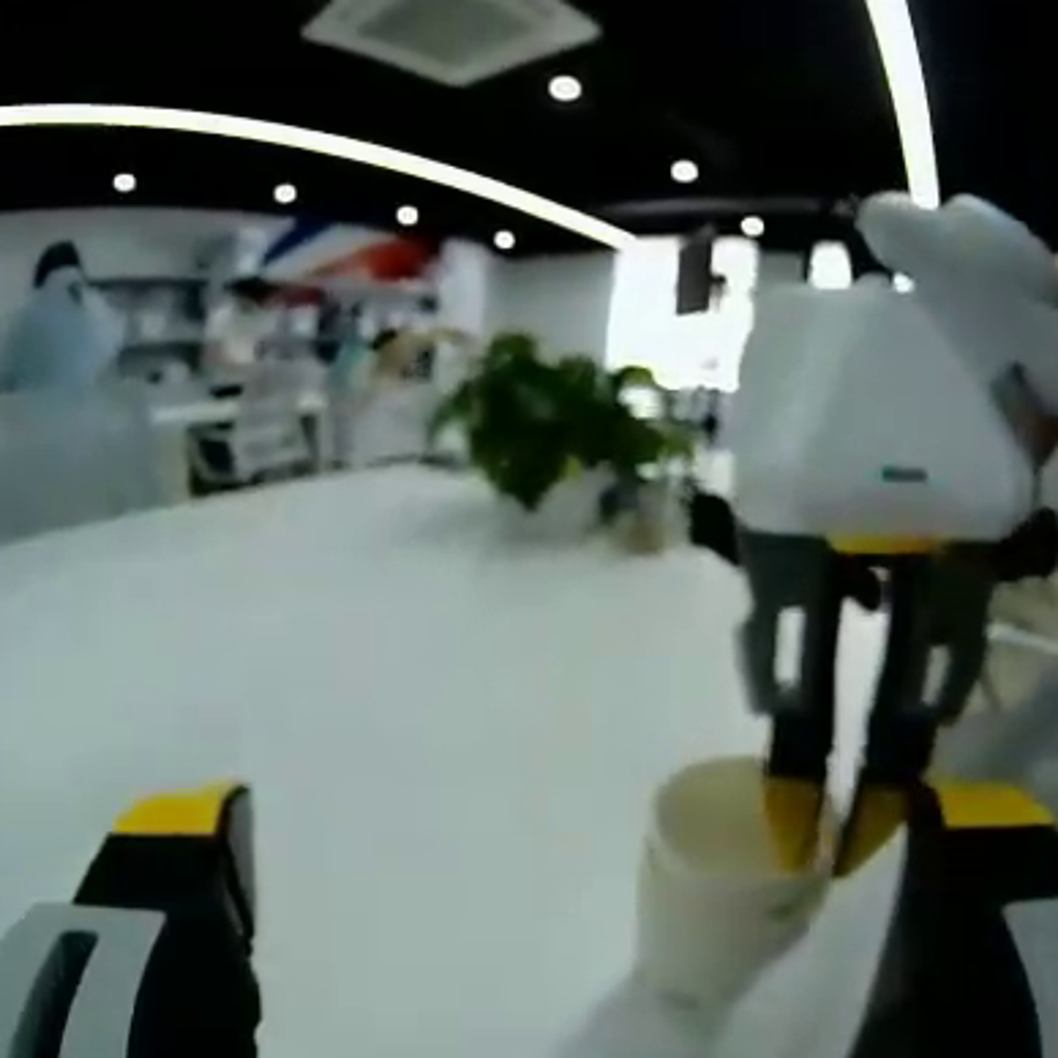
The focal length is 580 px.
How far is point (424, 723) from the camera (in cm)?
41.9
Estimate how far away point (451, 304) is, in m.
5.916
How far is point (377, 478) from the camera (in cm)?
124.3
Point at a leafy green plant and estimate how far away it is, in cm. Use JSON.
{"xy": [543, 418], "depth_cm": 74.9}
